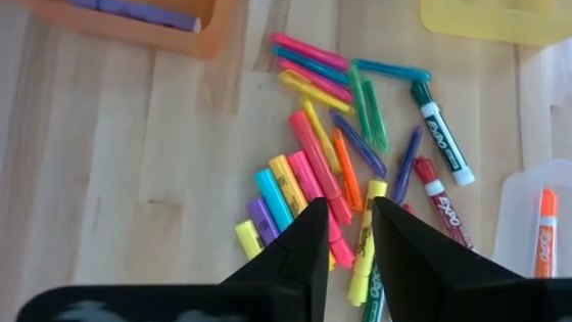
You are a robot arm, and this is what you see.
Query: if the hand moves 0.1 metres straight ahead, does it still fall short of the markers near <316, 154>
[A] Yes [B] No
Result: A
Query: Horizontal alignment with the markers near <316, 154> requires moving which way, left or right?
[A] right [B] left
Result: B
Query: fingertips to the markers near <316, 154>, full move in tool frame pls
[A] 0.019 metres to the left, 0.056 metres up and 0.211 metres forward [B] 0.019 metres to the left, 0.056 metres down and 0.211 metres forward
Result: B
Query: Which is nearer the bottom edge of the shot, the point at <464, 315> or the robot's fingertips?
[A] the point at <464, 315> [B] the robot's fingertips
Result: A
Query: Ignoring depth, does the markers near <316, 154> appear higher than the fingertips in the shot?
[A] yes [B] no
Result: A
